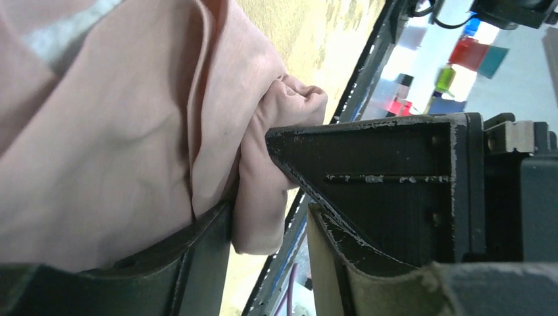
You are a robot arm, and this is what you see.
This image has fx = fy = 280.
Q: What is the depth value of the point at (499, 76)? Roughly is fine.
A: 2.32 m
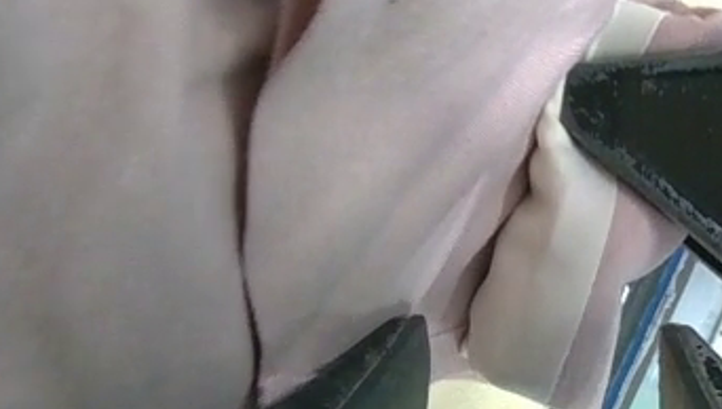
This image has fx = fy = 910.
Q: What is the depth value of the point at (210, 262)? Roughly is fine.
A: 0.11 m
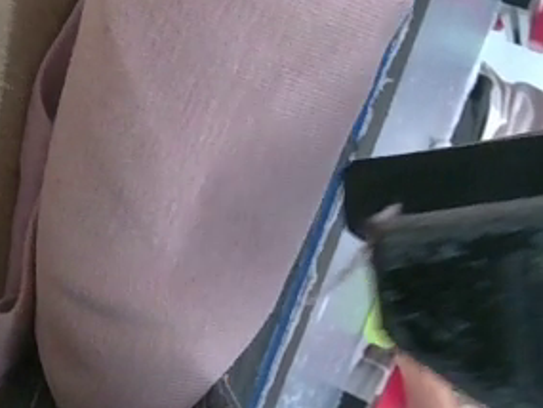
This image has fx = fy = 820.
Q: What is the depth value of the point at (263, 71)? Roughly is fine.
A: 0.10 m
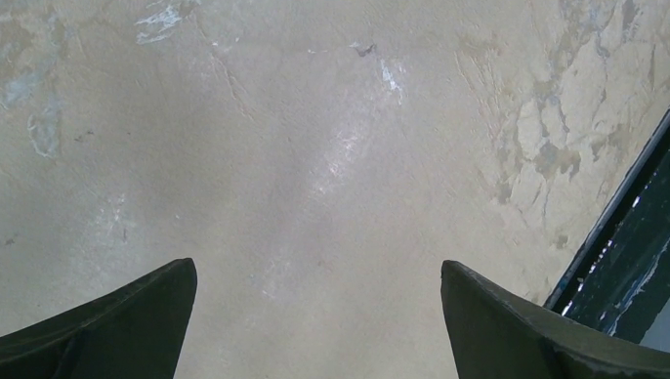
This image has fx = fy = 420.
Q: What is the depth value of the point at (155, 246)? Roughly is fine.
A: 0.24 m
